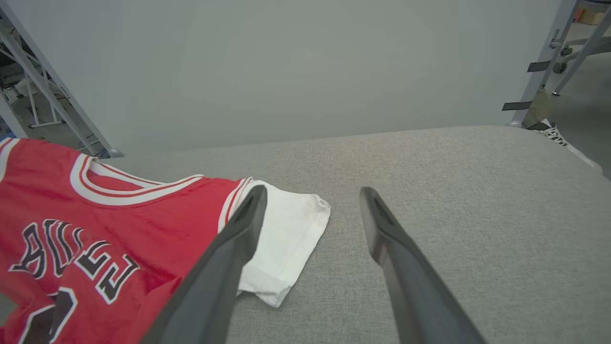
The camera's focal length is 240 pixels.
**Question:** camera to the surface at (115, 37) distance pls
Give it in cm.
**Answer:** 51.9 cm.

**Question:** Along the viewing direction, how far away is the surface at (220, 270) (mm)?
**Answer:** 65 mm.

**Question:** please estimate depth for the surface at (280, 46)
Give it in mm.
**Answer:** 508 mm.

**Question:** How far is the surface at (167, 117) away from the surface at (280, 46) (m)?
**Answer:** 0.379 m.

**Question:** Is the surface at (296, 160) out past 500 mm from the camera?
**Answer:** Nope.

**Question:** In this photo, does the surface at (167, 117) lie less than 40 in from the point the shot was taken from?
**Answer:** Yep.

